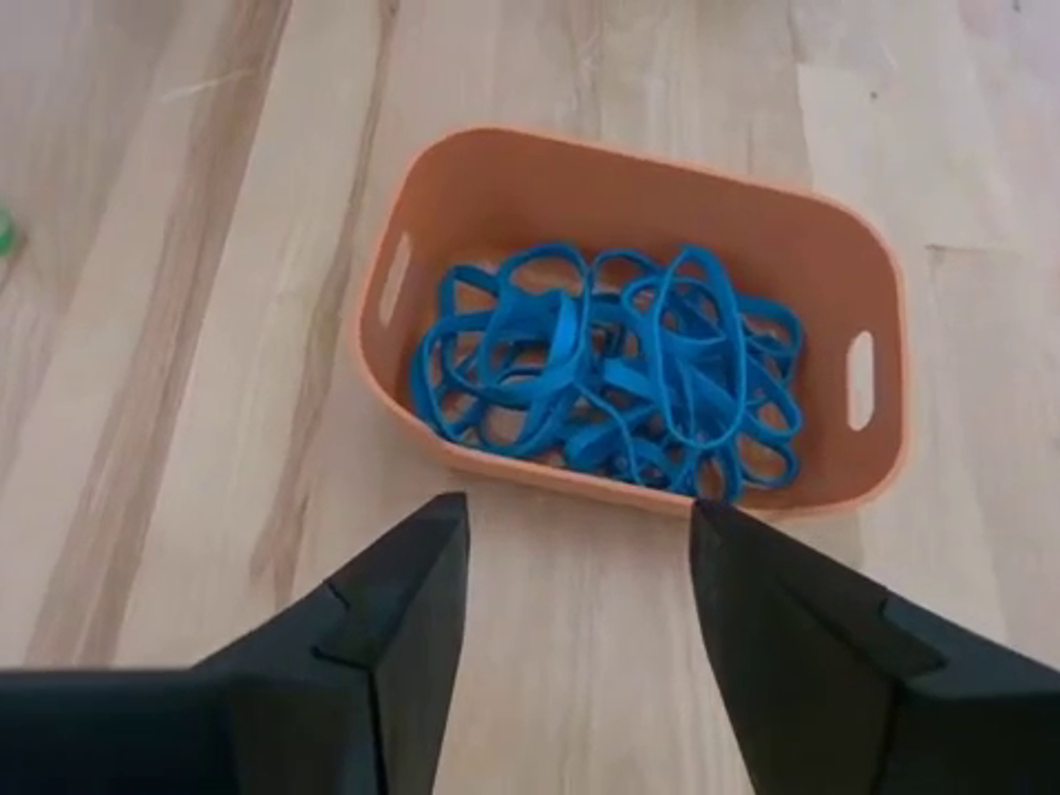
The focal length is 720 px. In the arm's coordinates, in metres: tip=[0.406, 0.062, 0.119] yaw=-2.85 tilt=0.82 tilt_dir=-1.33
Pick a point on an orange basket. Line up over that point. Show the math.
Orange basket: at (509, 188)
Going straight down, the gripper lands at: (531, 640)
Gap right in the image ≈ -0.010 m
Gap up in the image ≈ 0.138 m
Image right, in the arm's axes = (cos(yaw), sin(yaw)) = (cos(-2.85), sin(-2.85)) = (-0.958, -0.287)
Image up, in the arm's axes = (-sin(yaw), cos(yaw)) = (0.287, -0.958)
Move = gap right * image right + gap up * image up = -0.010 * (-0.958, -0.287) + 0.138 * (0.287, -0.958) = (0.049, -0.129) m
New position = tip + move = (0.406, 0.062) + (0.049, -0.129) = (0.455, -0.067) m
Length of the move = sqrt(0.049^2 + (-0.129)^2) = 0.138 m
Already lined up (within 0.02 m)? 0.138 >= 0.02, so no
